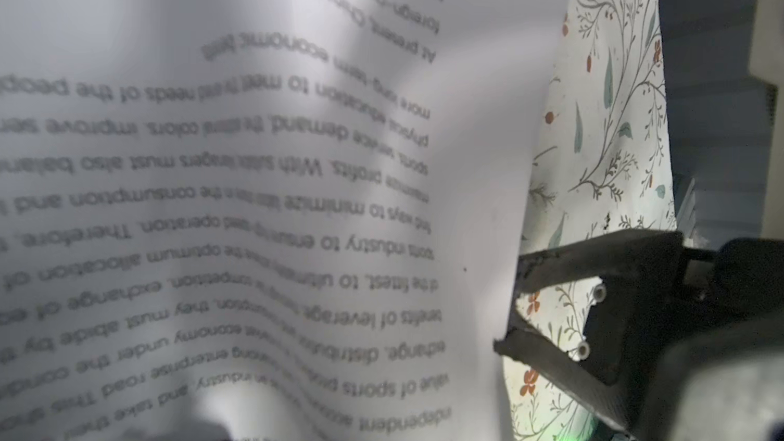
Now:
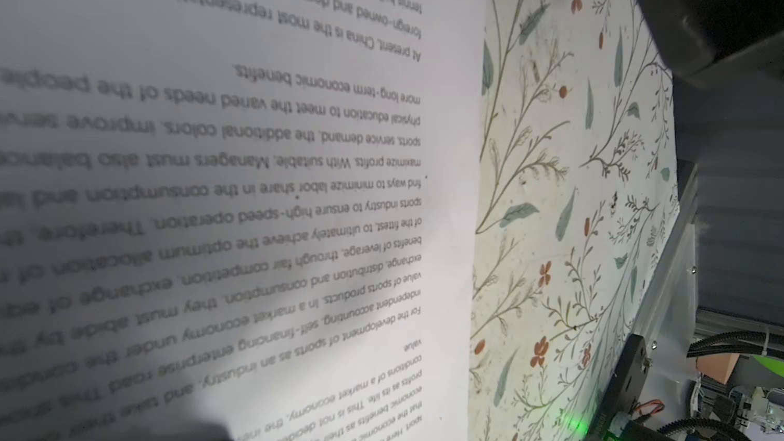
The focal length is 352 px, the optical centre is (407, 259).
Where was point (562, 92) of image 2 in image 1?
[548, 118]
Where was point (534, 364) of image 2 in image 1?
[524, 392]
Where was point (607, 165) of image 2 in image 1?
[598, 187]
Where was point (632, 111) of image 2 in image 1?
[624, 131]
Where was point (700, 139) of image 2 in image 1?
[697, 154]
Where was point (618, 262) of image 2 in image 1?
hidden
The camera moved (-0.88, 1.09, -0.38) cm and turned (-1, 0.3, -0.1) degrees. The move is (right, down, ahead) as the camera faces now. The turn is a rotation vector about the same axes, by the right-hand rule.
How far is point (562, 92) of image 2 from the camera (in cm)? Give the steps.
Same point in image 1: (548, 118)
Lens distortion: small, but non-square pixels can throw off triangulation
Estimated depth ≈ 18.0 cm
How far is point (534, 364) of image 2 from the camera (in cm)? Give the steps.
Same point in image 1: (524, 392)
Lens distortion: small
Corrected for the turn = (524, 392) rotated by (1, -0.3, 0.1) degrees = (521, 385)
Shift in y = 385 − 364 = 21 px
Pixels from centre = 385 − 259 = 126 px
Depth = (focal length × move down − pixels from centre × move ahead) / shift = (352 × 1.09 − 126 × (-0.38)) / 21 = (383.68 − (-47.88)) / 21 = 431.56 / 21 = 20.6 cm
